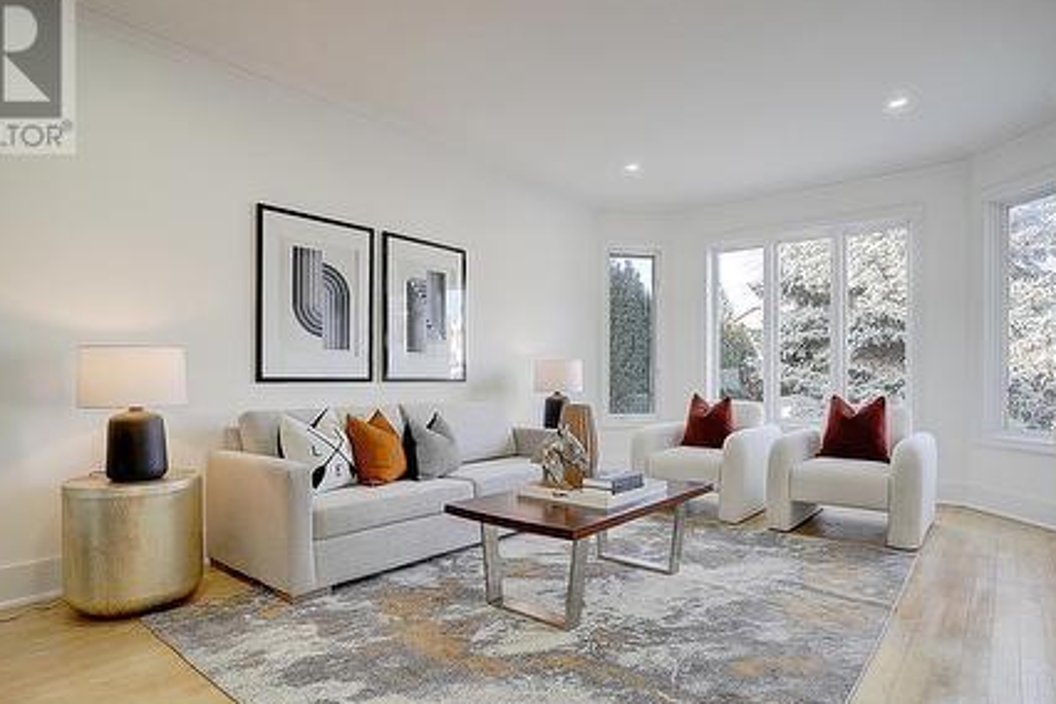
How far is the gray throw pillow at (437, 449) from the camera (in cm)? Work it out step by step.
Opposite edges: (430, 411), (440, 477)
Physical span ≈ 38.3 cm
Apparent span = sqrt((440 - 430)^2 + (477 - 411)^2) = 67 px
Focal length ≈ 630 px
Depth = focal length * physical span / apparent span = 630 * 38.3 / 67 = 360.1 cm
